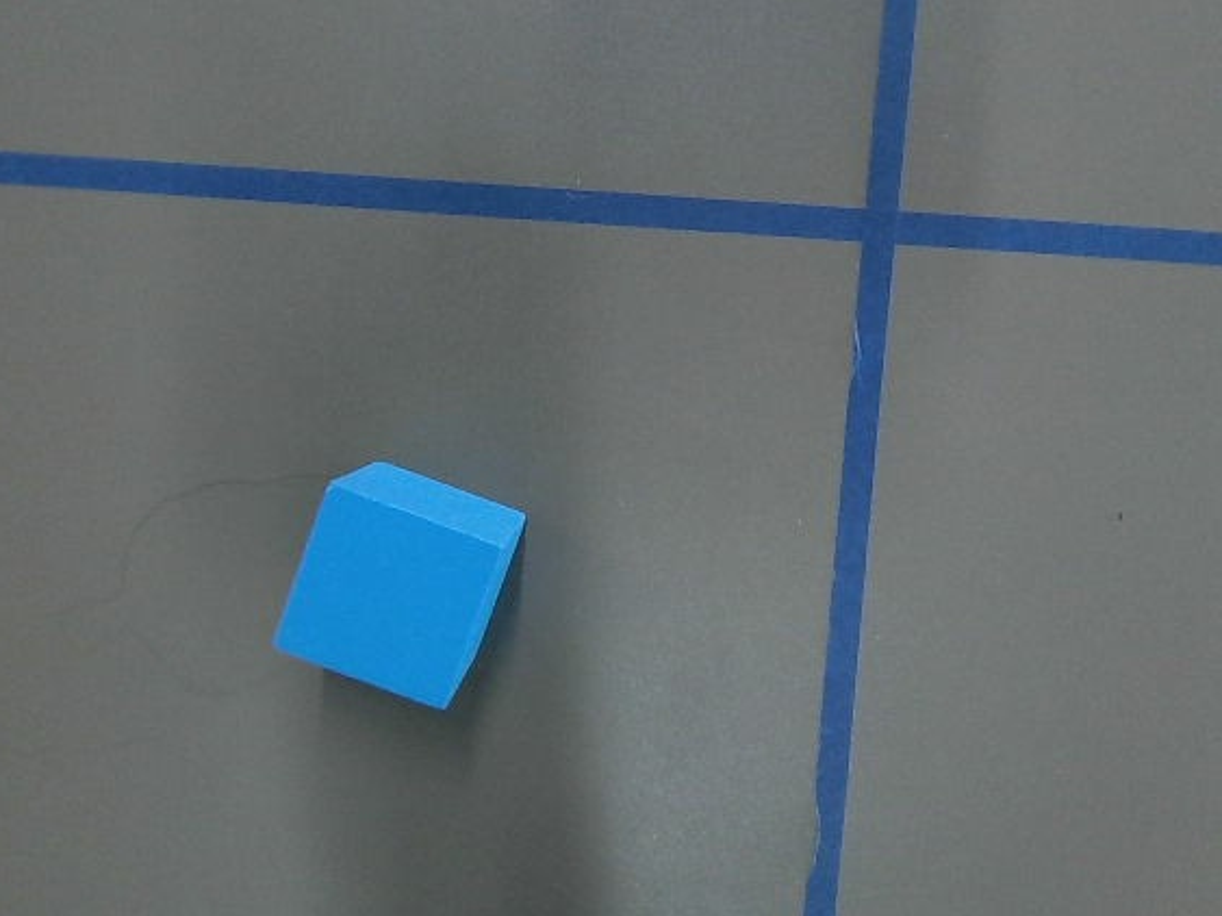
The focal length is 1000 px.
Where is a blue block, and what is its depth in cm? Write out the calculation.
Pixel: (406, 558)
Edge pixels: (307, 547), (489, 613)
Span in pixels = sqrt((489 - 307)^2 + (613 - 547)^2) = 194 px
Actual span: about 5.2 cm
Depth = focal length * actual span / span in pixels = 1000 * 5.2 / 194 = 26.8 cm
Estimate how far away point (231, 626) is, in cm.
32.5
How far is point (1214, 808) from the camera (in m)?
0.323
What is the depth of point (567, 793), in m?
0.327
